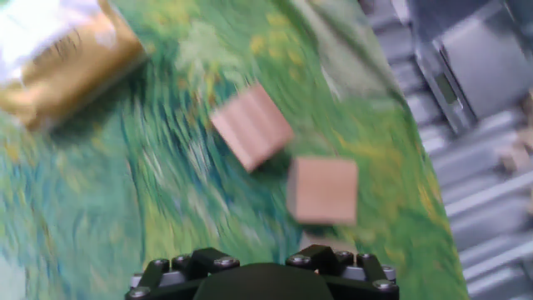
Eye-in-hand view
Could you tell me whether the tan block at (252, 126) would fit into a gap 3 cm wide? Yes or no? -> no
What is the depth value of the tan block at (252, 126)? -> 35 cm
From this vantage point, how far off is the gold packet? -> 32 cm
